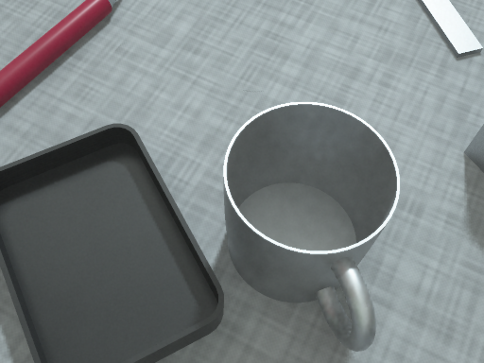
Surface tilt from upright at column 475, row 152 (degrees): 0
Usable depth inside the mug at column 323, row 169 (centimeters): 6.8
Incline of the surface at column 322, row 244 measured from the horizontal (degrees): 0
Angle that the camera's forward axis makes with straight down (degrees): 30
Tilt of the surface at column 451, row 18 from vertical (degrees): 90
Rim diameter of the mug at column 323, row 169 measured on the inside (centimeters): 7.3
